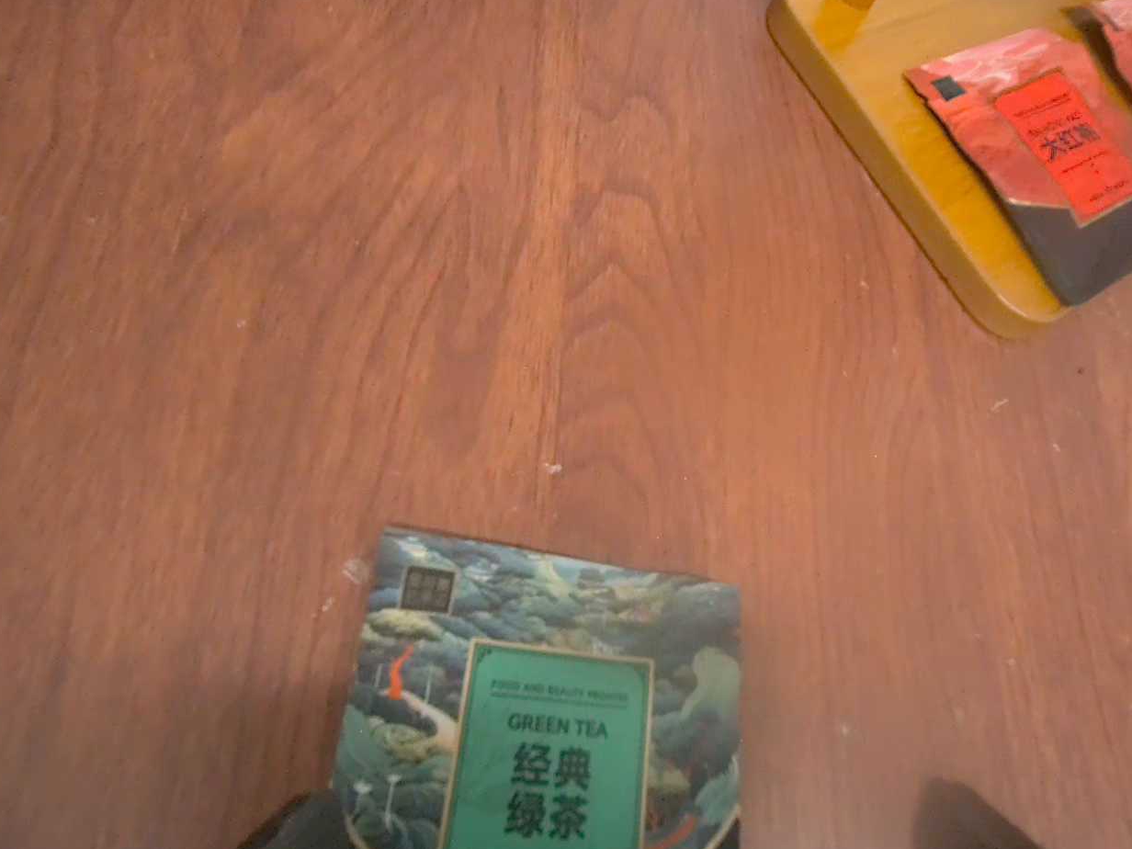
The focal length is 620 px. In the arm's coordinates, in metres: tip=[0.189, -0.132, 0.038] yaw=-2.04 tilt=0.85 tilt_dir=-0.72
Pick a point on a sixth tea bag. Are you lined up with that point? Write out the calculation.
Sixth tea bag: pixel (539, 751)
Where the gripper would land if it went straight down: (596, 783)
Error right in the picture ≈ -0.011 m
Error up in the picture ≈ 0.006 m
Picture right, in the arm's axes = (cos(yaw), sin(yaw)) = (cos(-2.04), sin(-2.04)) = (-0.452, -0.892)
Picture up, in the arm's axes = (-sin(yaw), cos(yaw)) = (0.892, -0.452)
Move = error right × picture right + error up × picture up = -0.011 × (-0.452, -0.892) + 0.006 × (0.892, -0.452) = (0.010, 0.007) m
New position = tip + move = (0.189, -0.132) + (0.010, 0.007) = (0.199, -0.125) m
Length of the move = √(0.010² + 0.007²) = 0.012 m
Lined up (within 0.02 m)? 0.012 < 0.02, so yes
